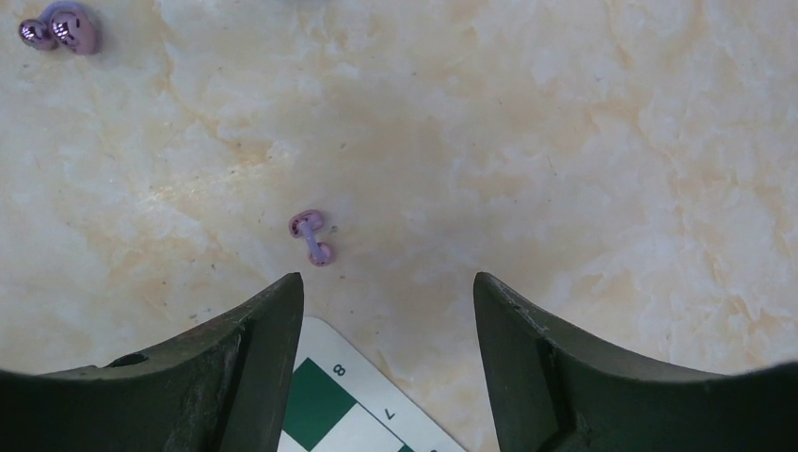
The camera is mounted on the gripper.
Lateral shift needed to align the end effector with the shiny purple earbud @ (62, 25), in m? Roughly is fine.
0.15 meters left, approximately.
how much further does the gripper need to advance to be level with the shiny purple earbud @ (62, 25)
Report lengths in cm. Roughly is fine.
The shiny purple earbud @ (62, 25) is 11 centimeters ahead.
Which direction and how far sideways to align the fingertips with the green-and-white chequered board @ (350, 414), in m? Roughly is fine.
0.02 meters left, approximately.
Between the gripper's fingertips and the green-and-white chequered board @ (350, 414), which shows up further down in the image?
The green-and-white chequered board @ (350, 414) is further down in the image.
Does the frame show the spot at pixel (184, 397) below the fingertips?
Yes.
